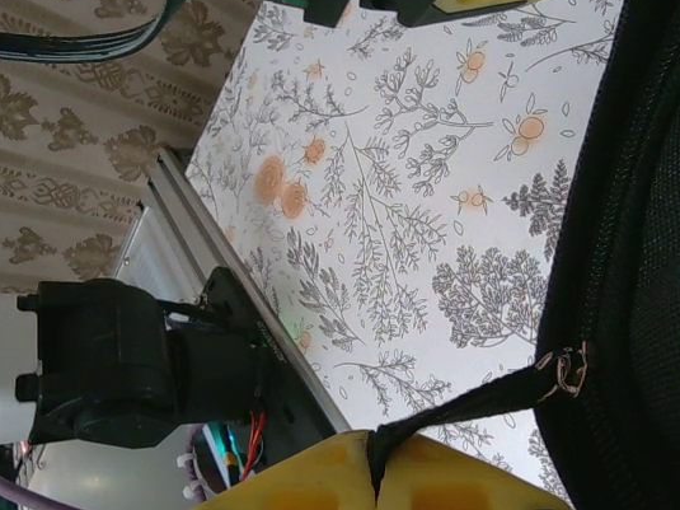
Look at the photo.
**Please report the distance between the lens and the point at (525, 431). Tell me briefly.**
About 21.6cm.

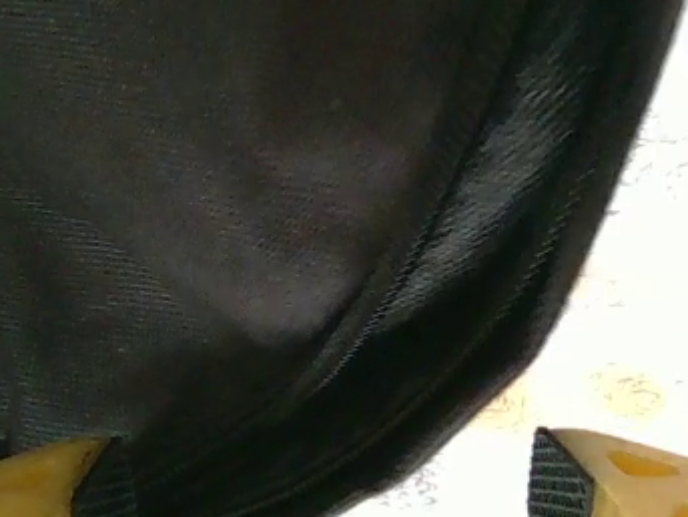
**Please report the distance between the lens and the point at (476, 509). Tell me briefly.**
About 27.7cm.

